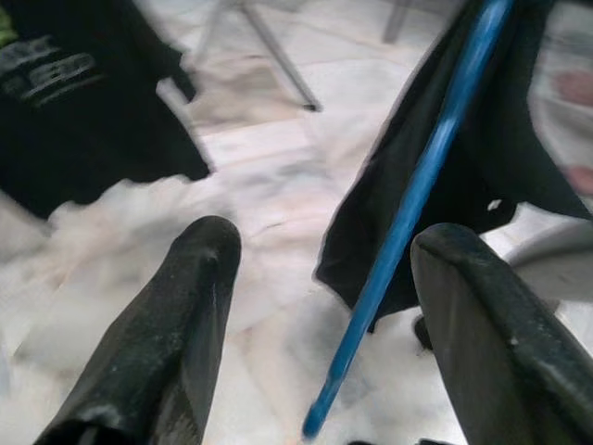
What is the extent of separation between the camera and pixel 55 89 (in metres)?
0.505

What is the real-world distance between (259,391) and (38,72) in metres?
0.664

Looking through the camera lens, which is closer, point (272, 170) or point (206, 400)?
point (206, 400)

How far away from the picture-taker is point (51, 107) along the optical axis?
1.725ft

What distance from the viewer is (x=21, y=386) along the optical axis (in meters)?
0.757

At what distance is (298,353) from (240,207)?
14.77 inches

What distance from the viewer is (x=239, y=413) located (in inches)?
29.10

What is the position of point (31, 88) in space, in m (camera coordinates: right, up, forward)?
(-0.359, 0.188, 0.493)

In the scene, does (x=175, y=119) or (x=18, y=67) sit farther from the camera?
(x=175, y=119)

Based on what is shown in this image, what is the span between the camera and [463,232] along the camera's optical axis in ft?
0.285

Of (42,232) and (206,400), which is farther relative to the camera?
(42,232)

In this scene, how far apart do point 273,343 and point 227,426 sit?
7.17 inches

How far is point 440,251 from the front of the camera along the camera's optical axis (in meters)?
0.083

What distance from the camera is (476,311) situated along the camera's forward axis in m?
0.067

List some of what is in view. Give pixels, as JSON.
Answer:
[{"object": "blue hanger", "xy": [417, 213]}]

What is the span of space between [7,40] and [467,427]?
0.581 metres

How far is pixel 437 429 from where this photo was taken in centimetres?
70.4

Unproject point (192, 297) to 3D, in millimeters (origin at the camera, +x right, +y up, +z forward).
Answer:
(-18, -12, 63)
